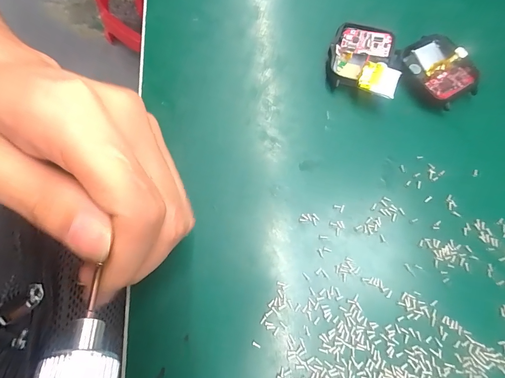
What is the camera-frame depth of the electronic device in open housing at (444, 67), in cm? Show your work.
Opposite edges: (410, 45), (449, 109)
Actual size across the line of sight ≈ 4.7 cm
Apparent size = √((449 - 410)² + (109 - 45)²) = 75 px
Focal length ≈ 320 px
Depth = focal length · actual size / apparent size = 320 · 4.7 / 75 = 20.1 cm
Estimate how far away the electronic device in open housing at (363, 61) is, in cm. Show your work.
Opposite edges: (365, 25), (365, 92)
Actual size across the line of sight ≈ 4.1 cm
Apparent size = 92 - 25 = 67 px
Depth = focal length · actual size / apparent size = 320 · 4.1 / 67 = 19.6 cm
